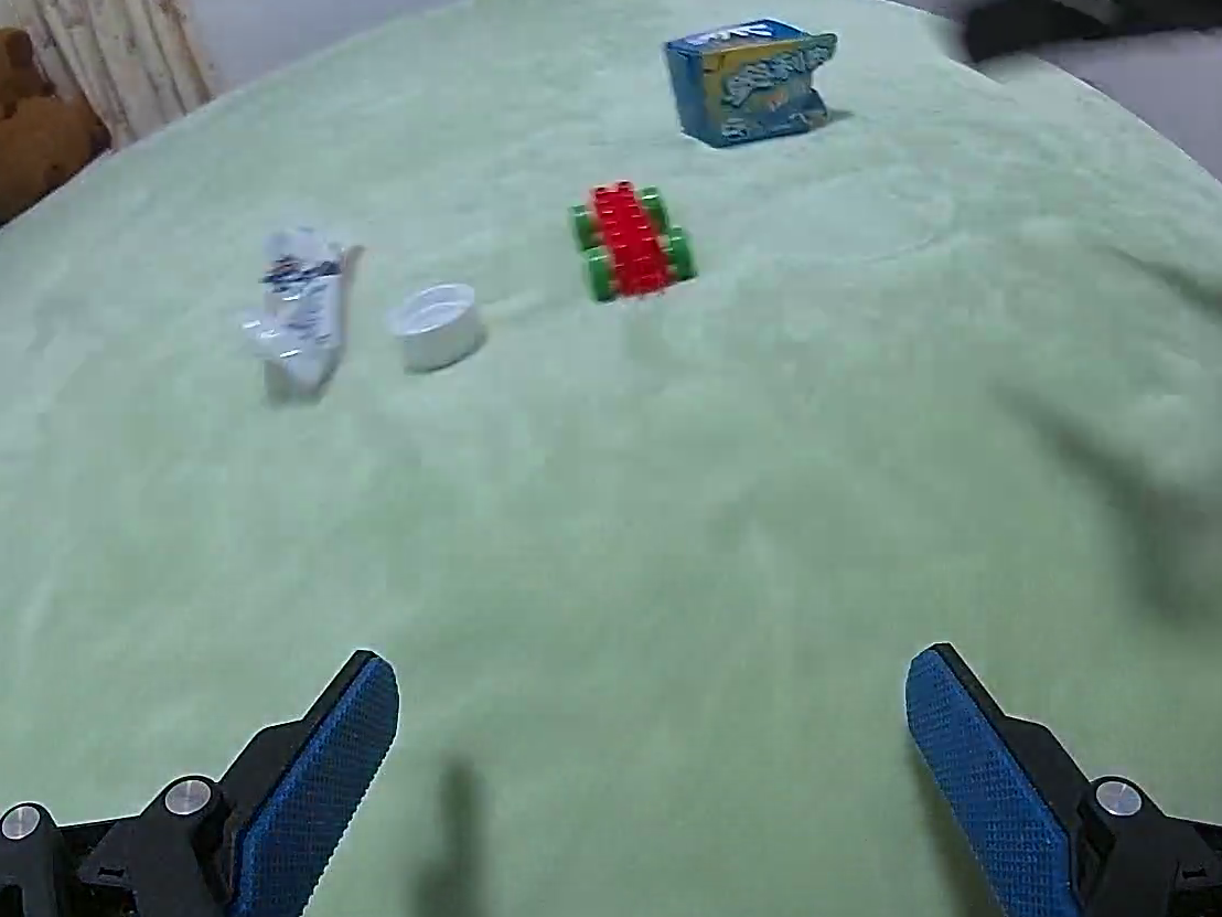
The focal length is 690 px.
**Find the small white cup. Give the pixel, then the depth in mm.**
[438, 326], 229 millimetres

**Give a pixel on a blue carton, and its distance along the optical axis in mm.**
[749, 86], 317 millimetres

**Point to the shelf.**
not in this picture

**Give the pixel coordinates of a crumpled wrapper.**
[298, 310]

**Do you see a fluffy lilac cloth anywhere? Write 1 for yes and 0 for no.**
0

